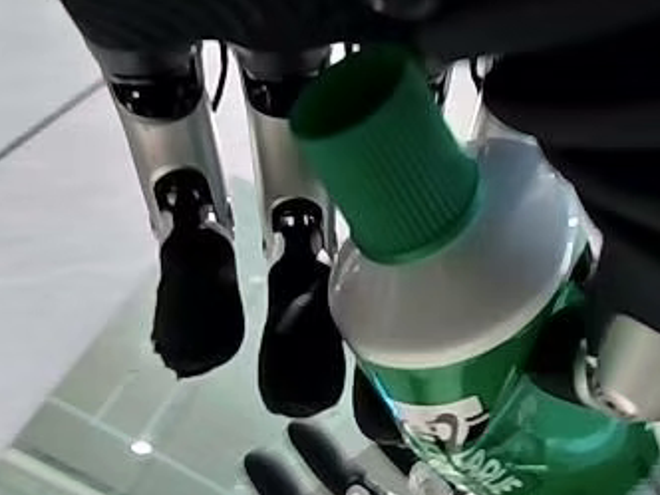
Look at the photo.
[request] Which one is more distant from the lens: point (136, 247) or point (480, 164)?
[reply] point (136, 247)
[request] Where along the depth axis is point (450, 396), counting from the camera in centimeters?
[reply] 10.4
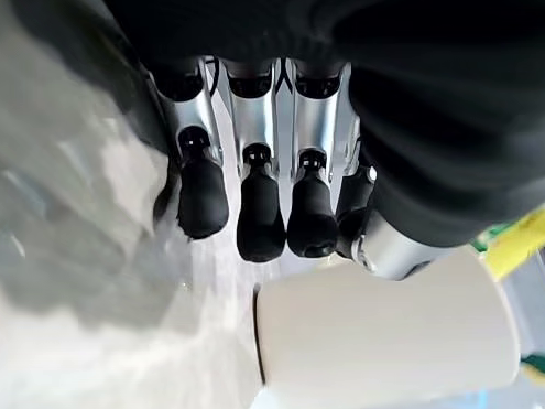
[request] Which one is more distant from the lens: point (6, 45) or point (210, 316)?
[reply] point (210, 316)
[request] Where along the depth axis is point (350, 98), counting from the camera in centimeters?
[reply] 7.4
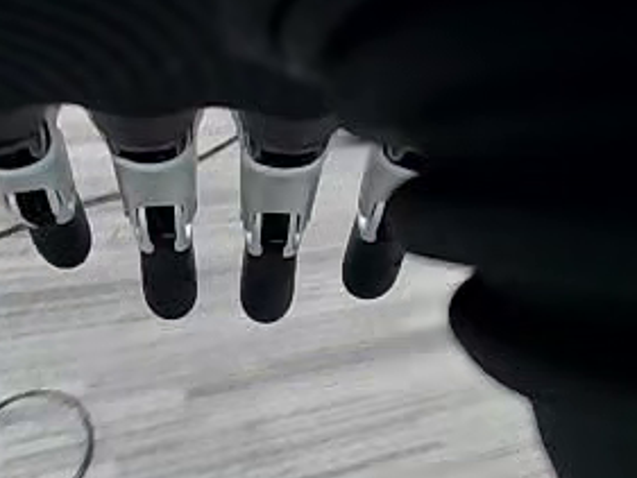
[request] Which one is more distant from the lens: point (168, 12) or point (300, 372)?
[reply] point (300, 372)
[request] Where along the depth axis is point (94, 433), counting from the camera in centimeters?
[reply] 61.4
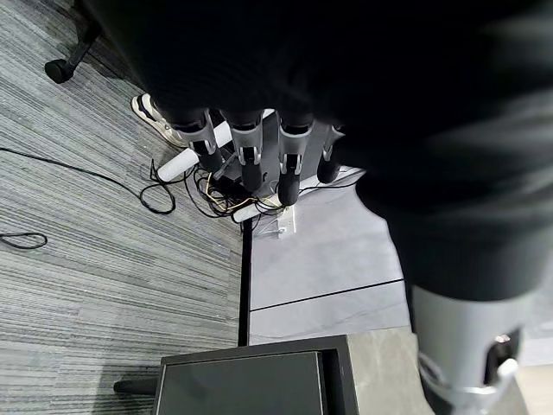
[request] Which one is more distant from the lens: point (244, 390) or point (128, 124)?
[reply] point (128, 124)
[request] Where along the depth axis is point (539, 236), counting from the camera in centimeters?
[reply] 6.4
